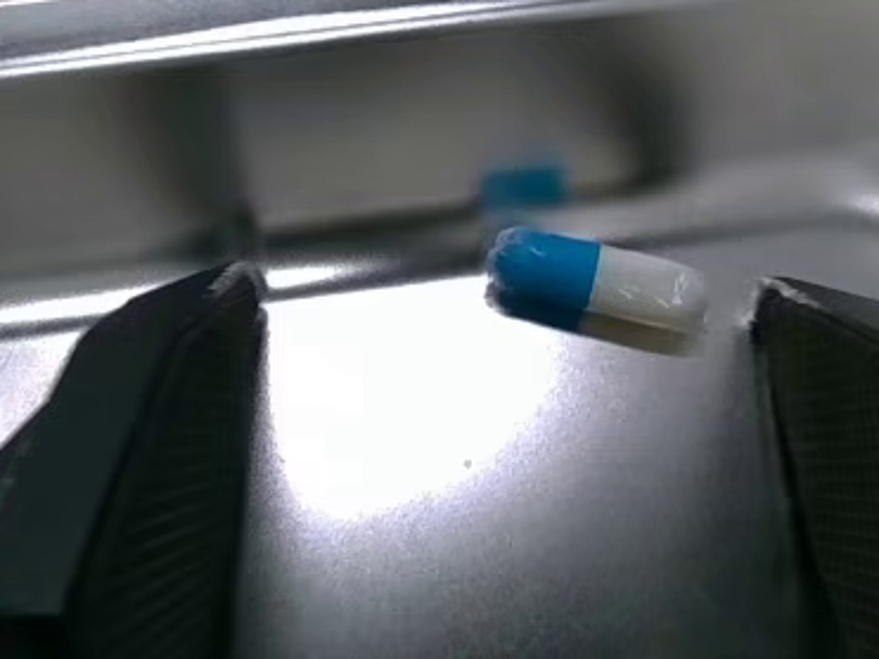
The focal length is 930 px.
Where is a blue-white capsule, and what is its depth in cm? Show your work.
Position in the image: (550, 278)
Edge pixels: (489, 266), (705, 309)
Size in pixels = sqrt((705 - 489)**2 + (309 - 266)**2) = 220 px
True size ~ 2.5 cm
Depth = focal length * true size / size in pixels = 930 * 2.5 / 220 = 10.6 cm
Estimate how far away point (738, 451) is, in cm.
9.7
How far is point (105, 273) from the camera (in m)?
0.10
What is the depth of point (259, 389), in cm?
9.9
